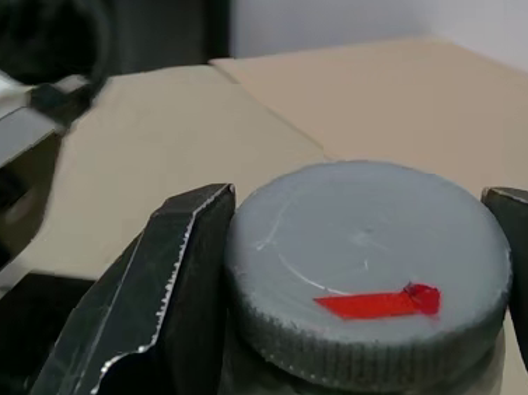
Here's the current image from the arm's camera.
(1) Could a parallel gripper set to 0.07 metres close around the grey lid?
Solution: Yes.
(2) From where this photo was taken, how far away is the jar?
Solution: About 0.081 metres.
